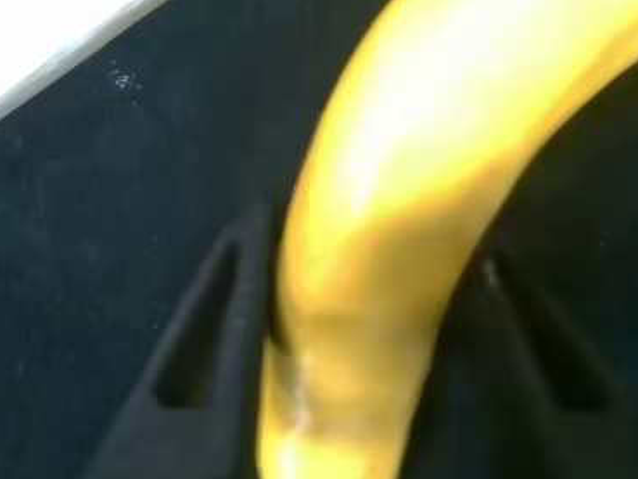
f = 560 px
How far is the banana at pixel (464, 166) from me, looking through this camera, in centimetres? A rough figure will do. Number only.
9
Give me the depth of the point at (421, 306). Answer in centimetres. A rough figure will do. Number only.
11
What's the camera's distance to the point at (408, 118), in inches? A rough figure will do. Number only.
4
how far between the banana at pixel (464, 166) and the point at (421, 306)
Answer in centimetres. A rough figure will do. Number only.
3
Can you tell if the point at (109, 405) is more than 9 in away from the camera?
No
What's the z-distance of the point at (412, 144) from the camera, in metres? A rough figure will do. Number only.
0.09
